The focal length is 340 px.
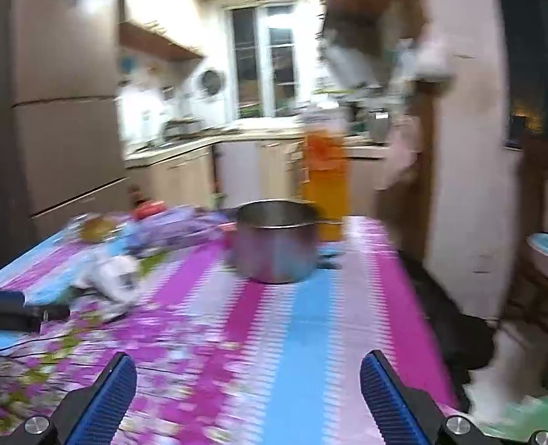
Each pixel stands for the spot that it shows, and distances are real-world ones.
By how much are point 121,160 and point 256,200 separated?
6.467 feet

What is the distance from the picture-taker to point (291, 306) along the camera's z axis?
41.9cm

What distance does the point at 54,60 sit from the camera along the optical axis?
33.60 inches

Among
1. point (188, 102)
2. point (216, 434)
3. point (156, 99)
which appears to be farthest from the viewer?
point (188, 102)

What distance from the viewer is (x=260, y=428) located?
238mm

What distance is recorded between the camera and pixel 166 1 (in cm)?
215.1

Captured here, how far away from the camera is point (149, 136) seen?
9.130ft

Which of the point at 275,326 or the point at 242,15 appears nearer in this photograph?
the point at 275,326

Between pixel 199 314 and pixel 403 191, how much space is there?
1.314 meters

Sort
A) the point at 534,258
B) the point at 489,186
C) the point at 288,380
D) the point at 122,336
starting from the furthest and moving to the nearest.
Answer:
the point at 489,186
the point at 534,258
the point at 122,336
the point at 288,380

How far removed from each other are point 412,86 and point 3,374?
157.9cm

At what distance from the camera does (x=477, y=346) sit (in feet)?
4.156

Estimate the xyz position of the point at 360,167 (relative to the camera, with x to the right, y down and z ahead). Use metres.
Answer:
(0.421, -0.274, 1.616)

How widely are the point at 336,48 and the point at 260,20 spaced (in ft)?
4.565

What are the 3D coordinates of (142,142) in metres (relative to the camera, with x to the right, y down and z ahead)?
(-1.084, -0.695, 2.681)

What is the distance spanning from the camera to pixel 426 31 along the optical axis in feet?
3.754

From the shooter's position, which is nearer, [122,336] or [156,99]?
[122,336]

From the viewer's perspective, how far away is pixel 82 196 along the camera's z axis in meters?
1.059

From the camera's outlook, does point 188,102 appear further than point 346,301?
Yes

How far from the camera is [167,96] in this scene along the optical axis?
317.8 cm

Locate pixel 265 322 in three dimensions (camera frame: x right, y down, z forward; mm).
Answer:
(-10, 116, 386)

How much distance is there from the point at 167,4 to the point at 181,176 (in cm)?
142.9

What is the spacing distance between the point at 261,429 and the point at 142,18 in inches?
92.38
